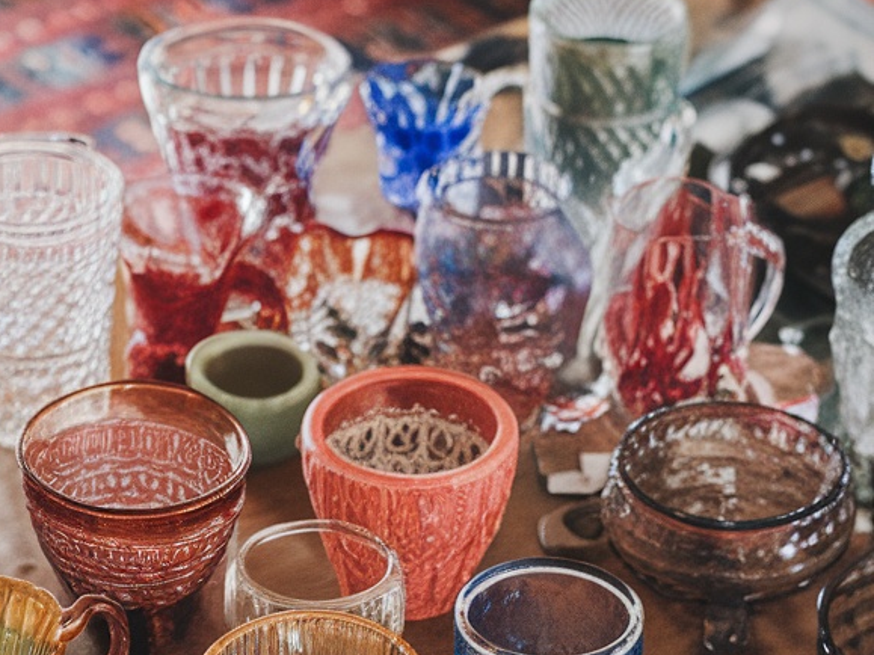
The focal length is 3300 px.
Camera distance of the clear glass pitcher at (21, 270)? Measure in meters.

Depth: 1.37 meters.

